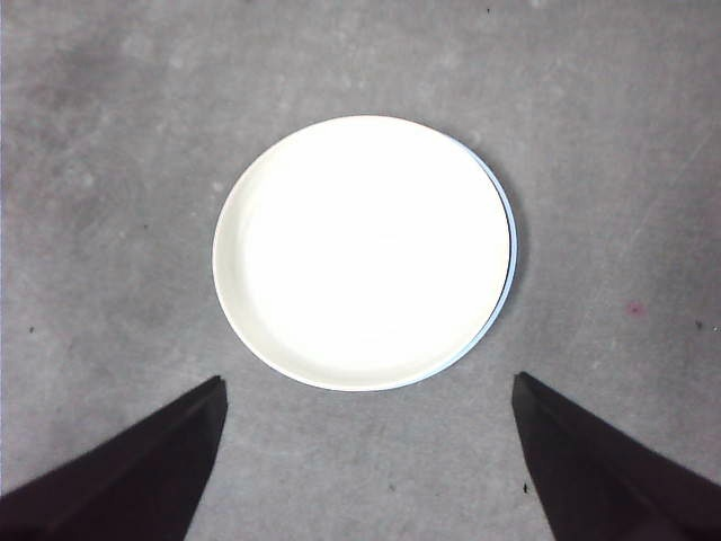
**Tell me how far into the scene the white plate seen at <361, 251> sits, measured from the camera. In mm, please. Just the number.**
375

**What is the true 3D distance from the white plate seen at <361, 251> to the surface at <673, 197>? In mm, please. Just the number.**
220

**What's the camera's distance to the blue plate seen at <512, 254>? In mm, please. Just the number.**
337

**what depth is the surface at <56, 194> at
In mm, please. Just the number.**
448

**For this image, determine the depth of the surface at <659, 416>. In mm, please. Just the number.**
309

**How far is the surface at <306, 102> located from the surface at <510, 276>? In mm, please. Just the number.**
234

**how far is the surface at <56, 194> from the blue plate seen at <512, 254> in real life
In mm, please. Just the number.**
389

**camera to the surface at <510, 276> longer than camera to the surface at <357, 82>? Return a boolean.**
False

